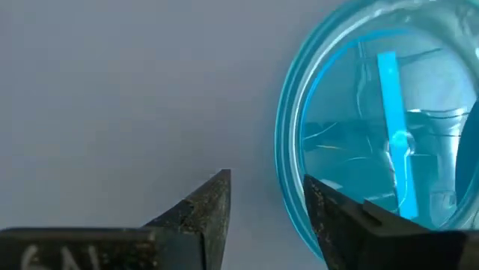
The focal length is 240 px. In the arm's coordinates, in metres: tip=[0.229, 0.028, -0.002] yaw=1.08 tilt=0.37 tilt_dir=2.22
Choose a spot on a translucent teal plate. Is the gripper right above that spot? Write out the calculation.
Translucent teal plate: pixel (382, 128)
Going straight down, the gripper lands at: (260, 175)
Offset right in the picture: about 0.065 m
Offset up in the picture: about 0.023 m
Picture right, in the arm's axes = (cos(yaw), sin(yaw)) = (cos(1.08), sin(1.08)) = (0.471, 0.882)
Picture up, in the arm's axes = (-sin(yaw), cos(yaw)) = (-0.882, 0.471)
Move = offset right * picture right + offset up * picture up = 0.065 * (0.471, 0.882) + 0.023 * (-0.882, 0.471) = (0.010, 0.068) m
Goal = tip + move = (0.229, 0.028) + (0.010, 0.068) = (0.239, 0.096) m
Length of the move = sqrt(0.010^2 + 0.068^2) = 0.069 m
Lined up (within 0.02 m)? 0.069 >= 0.02, so no
